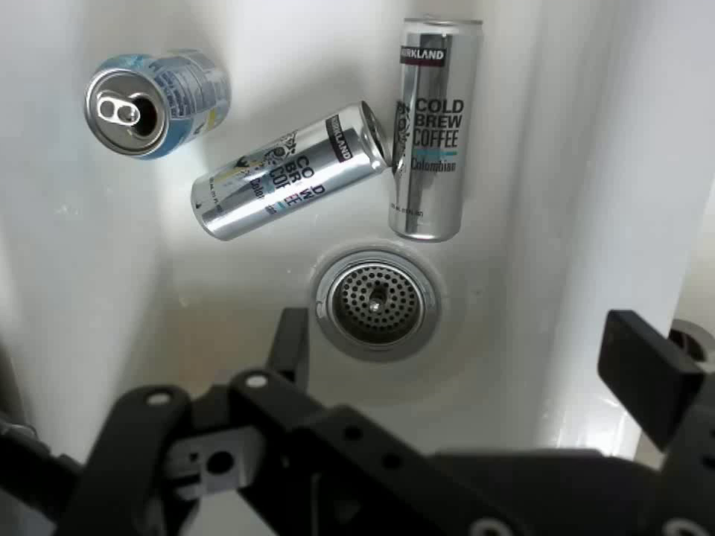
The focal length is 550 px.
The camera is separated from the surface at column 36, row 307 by 31.4 centimeters.
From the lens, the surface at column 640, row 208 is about 24.5 centimeters away.
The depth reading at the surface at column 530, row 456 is 9.6 centimeters.
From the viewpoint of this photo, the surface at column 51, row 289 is 31.2 centimeters away.
